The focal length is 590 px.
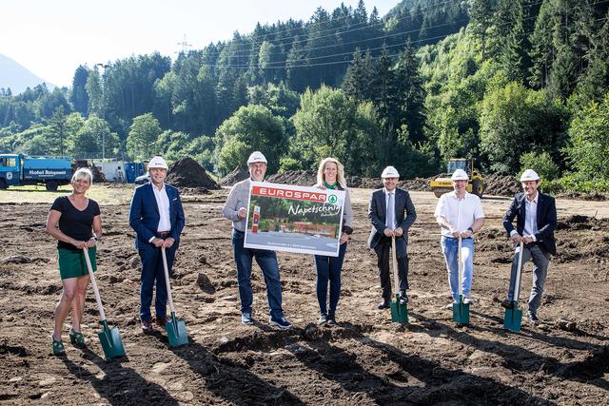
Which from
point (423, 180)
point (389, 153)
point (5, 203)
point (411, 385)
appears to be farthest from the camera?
point (389, 153)

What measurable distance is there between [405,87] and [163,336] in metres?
68.9

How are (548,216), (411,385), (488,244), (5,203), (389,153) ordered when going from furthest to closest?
(389,153), (5,203), (488,244), (548,216), (411,385)

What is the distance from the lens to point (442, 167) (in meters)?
62.6

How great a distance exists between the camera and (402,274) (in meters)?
8.38

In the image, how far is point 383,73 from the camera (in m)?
72.9

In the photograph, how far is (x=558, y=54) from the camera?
6181 centimetres

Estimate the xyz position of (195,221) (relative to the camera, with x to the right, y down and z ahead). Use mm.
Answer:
(-4114, 683, 22312)

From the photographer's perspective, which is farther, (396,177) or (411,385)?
(396,177)

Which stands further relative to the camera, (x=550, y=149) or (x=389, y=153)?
(x=389, y=153)

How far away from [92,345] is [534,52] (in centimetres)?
7223

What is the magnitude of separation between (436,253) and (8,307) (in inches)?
385

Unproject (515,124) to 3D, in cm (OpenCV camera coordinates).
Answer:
(1932, -724, 5416)

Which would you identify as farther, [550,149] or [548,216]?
[550,149]

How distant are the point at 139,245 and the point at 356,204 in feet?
80.0

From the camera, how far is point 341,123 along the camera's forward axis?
67625 millimetres

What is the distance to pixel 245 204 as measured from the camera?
7438 millimetres

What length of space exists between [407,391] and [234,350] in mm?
2138

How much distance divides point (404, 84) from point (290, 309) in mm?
66836

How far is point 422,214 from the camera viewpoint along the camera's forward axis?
25391 millimetres

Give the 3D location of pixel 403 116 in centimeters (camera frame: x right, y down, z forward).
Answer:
(1193, -1039, 7088)

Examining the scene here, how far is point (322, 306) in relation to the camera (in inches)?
308

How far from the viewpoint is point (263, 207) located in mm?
7438
